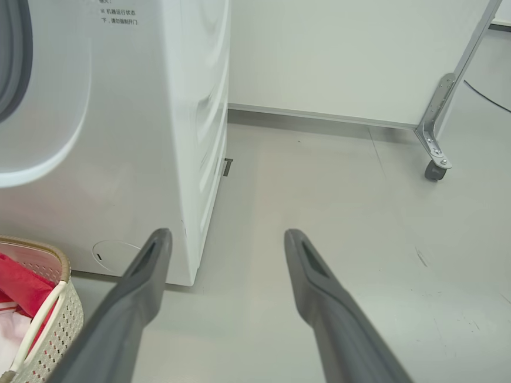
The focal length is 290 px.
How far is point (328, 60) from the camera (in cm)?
76.5
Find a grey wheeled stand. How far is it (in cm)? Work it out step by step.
Position in the image: (439, 165)
Edges: (431, 180), (436, 88)
Size in pixels = √((436 − 431)² + (180 − 88)²) = 92 px
Actual size ≈ 25.5 cm
Depth = focal length × actual size ÷ size in pixels = 290 × 25.5 ÷ 92 = 80.4 cm
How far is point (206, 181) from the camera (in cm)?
50.0
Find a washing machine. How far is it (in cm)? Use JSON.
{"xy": [34, 107], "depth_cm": 30.3}
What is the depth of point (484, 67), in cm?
147.7
